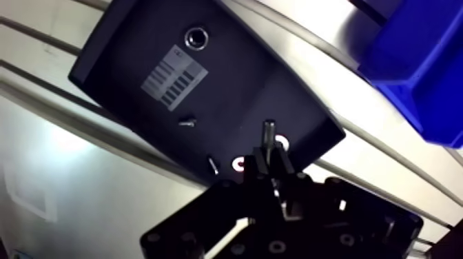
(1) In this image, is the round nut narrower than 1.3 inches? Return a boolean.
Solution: true
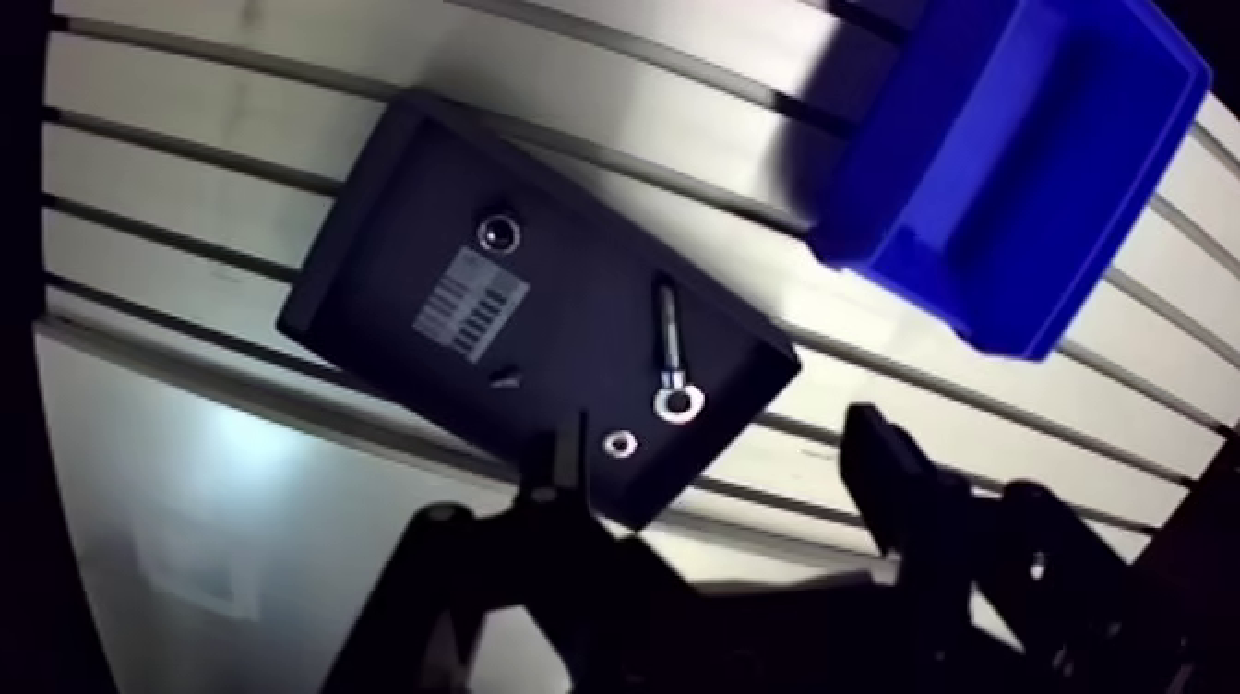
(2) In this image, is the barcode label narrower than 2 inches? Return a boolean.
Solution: true
